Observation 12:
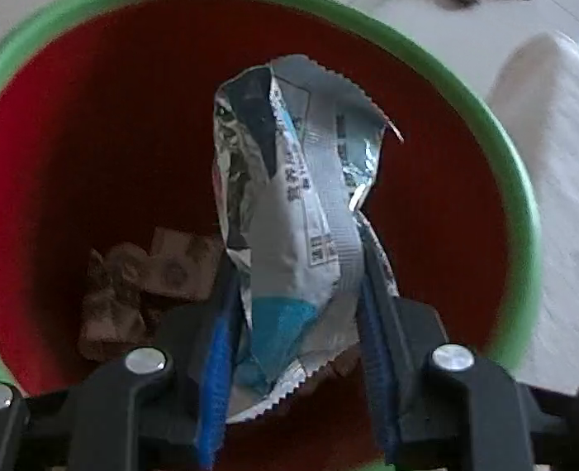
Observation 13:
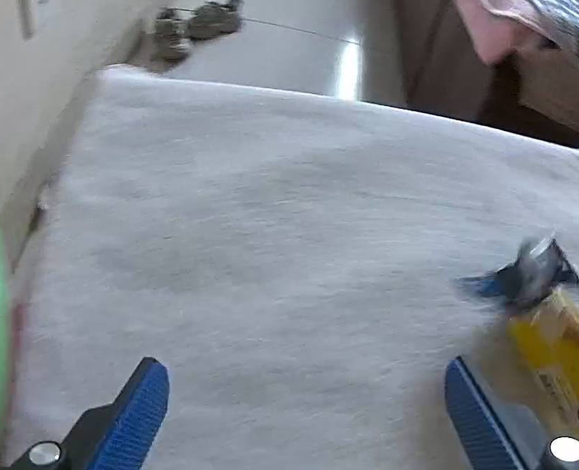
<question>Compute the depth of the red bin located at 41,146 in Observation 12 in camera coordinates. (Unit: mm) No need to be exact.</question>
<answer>220</answer>
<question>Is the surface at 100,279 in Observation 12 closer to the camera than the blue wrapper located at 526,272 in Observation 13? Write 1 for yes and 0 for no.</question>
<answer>0</answer>
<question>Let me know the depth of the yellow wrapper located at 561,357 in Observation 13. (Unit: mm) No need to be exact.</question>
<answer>209</answer>
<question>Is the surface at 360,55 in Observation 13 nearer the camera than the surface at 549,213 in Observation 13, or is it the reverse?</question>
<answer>surface at 549,213 in Observation 13</answer>
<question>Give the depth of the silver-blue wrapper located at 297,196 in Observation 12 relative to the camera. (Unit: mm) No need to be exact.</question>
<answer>106</answer>
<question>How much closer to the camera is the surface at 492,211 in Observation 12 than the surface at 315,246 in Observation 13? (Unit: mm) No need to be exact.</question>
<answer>57</answer>
